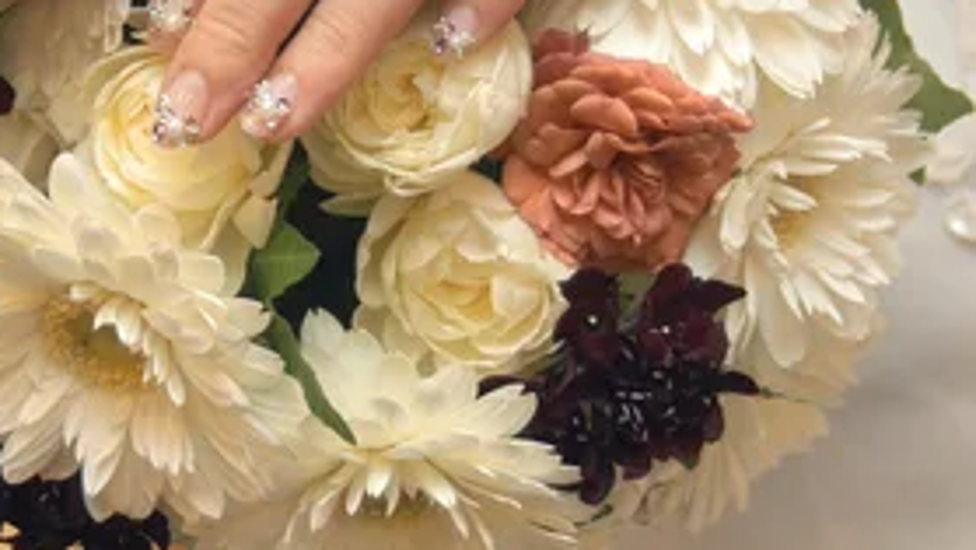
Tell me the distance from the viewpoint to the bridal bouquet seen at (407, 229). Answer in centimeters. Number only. 81.2
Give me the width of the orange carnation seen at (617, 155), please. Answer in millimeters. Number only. 47
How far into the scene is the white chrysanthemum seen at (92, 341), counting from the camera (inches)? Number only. 31.6
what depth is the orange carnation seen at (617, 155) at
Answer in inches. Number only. 31.4
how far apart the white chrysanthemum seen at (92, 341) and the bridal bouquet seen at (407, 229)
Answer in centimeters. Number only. 7.5
